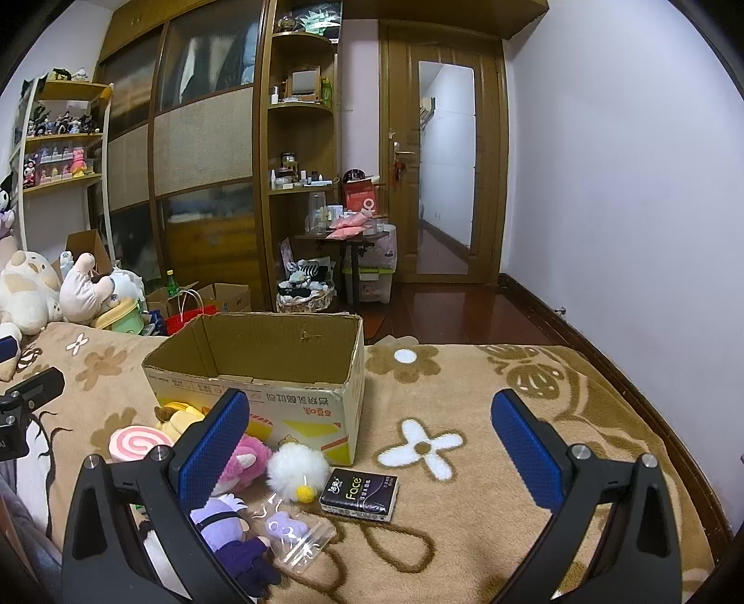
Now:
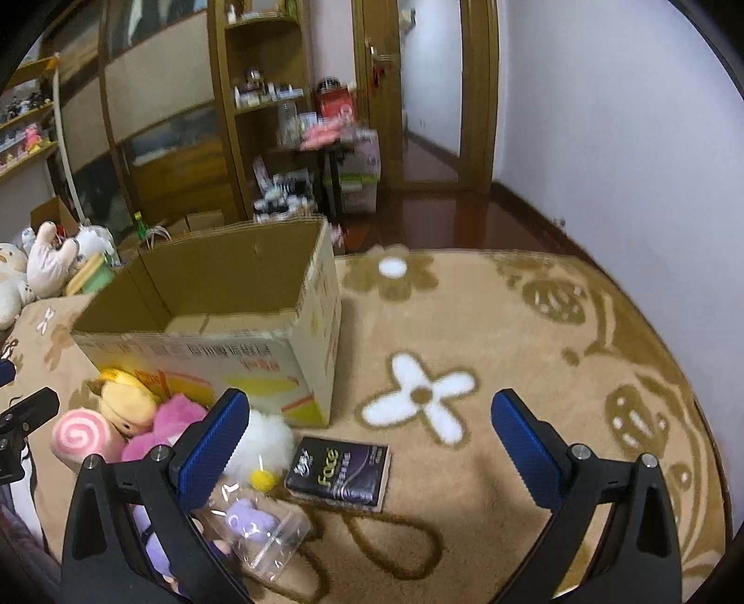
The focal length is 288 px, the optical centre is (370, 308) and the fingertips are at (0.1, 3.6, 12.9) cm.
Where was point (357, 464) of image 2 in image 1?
[375, 487]
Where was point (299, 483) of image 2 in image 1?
[331, 499]
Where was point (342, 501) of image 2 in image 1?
[362, 511]
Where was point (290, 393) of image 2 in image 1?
[331, 436]
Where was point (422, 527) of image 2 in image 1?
[420, 535]
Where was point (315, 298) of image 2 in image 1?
[354, 373]
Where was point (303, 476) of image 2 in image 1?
[334, 493]
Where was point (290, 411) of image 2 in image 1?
[328, 450]
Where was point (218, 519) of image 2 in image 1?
[258, 526]
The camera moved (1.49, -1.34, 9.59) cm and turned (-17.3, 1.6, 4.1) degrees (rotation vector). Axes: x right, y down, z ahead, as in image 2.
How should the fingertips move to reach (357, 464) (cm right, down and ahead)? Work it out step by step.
Same point in image 1: (375, 487)
Lens distortion: too large to triangulate
Depth ≈ 16.7 cm
Right of the camera ≈ -0.9 cm
Down from the camera ≈ 10.2 cm
From the fingertips = (right, down, depth) − fingertips = (-0.9, 10.2, 16.7) − (0.1, 3.6, 12.9) = (-1.0, 6.6, 3.8) cm
Between the fingers? no
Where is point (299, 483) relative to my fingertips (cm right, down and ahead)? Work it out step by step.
Same point in image 1: (331, 499)
Lens distortion: too large to triangulate
Depth ≈ 15.9 cm
Right of the camera ≈ -4.7 cm
Down from the camera ≈ 11.5 cm
From the fingertips = (right, down, depth) − fingertips = (-4.7, 11.5, 15.9) − (0.1, 3.6, 12.9) = (-4.8, 7.9, 3.0) cm
Between the fingers? no
